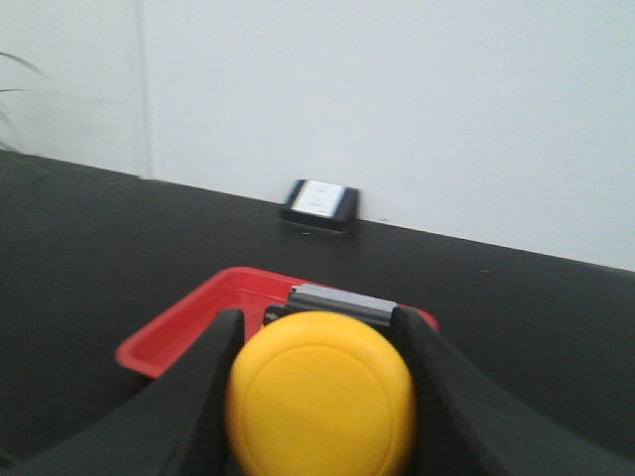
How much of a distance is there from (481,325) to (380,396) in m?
0.66

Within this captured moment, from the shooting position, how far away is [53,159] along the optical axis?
1410 millimetres

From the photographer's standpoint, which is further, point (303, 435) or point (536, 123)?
point (536, 123)

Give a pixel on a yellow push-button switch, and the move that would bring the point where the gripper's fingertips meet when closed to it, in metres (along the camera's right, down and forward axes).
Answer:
[319,407], offset (0.001, 0.006, -0.025)

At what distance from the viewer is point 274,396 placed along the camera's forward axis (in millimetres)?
97

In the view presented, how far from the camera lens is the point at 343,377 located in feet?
0.32

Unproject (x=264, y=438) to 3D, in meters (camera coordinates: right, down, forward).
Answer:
(-0.010, 0.042, 0.096)

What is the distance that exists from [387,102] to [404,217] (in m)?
0.24

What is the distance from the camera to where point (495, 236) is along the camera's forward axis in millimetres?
964

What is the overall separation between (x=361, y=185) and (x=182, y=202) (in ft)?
1.35

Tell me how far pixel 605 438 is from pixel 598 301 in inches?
12.39

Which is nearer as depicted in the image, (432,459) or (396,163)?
(432,459)

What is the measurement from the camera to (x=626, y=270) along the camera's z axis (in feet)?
2.91

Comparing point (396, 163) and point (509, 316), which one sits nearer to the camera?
point (509, 316)

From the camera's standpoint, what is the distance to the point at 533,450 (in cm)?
6.4

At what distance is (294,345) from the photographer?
10.1 cm

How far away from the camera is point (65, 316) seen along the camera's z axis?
0.68m

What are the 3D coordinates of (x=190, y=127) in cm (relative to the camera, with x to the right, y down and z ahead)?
(-29.9, -22.6, 117.4)
